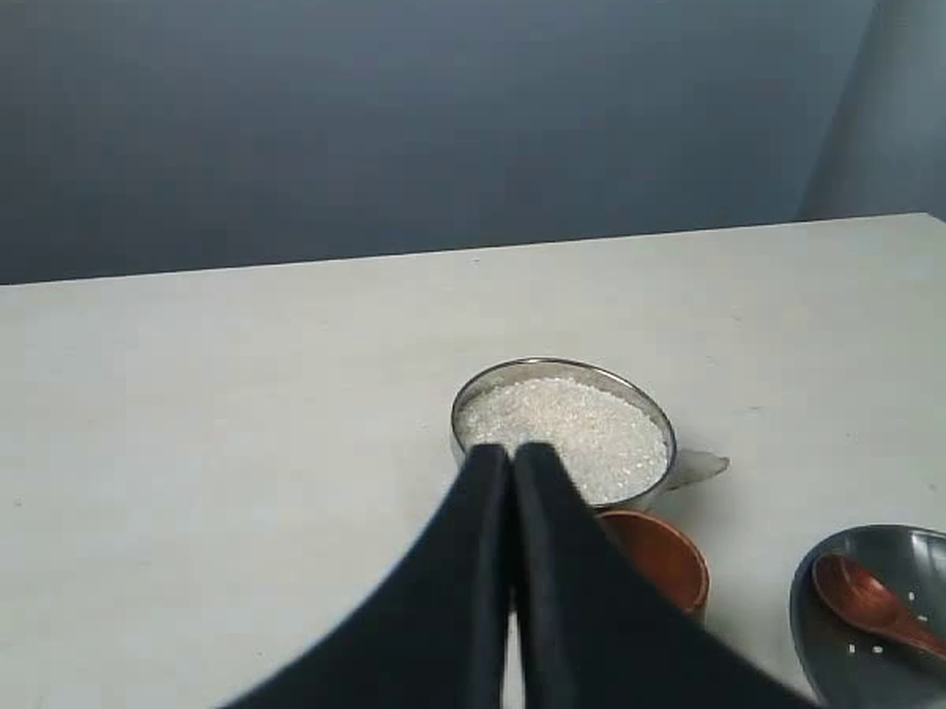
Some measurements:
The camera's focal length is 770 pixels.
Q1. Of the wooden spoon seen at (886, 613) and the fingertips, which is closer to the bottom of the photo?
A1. The wooden spoon seen at (886, 613).

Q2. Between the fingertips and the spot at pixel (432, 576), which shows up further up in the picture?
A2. The fingertips.

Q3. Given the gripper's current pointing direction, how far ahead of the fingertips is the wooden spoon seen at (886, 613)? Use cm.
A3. 26.2 cm.

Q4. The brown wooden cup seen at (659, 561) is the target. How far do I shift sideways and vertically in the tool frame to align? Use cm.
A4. Right 8.0 cm / down 19.9 cm.

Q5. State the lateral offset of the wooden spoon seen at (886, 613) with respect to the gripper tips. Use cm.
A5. Right 22.2 cm.

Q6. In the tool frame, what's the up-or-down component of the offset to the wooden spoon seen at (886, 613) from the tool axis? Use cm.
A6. Down 26.1 cm.

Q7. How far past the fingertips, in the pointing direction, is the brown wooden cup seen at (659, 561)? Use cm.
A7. 23.0 cm.

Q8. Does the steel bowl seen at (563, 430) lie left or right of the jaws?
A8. Right.

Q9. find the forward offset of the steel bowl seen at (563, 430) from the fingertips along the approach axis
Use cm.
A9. 34.1 cm.

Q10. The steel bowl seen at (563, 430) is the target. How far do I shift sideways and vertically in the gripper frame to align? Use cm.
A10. Right 3.8 cm / down 18.8 cm.

